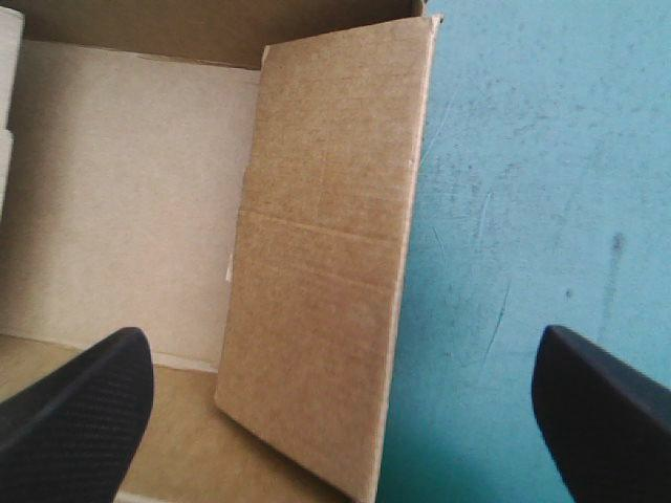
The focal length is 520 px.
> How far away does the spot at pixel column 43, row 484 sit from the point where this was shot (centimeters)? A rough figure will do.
8 centimeters
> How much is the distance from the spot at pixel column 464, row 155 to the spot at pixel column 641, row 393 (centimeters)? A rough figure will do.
22 centimeters
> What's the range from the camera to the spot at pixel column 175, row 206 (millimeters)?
307 millimeters
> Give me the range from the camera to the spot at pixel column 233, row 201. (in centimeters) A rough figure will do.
30 centimeters
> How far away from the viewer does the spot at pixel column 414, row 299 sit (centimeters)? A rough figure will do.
29 centimeters
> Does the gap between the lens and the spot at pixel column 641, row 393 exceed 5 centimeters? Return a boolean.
True
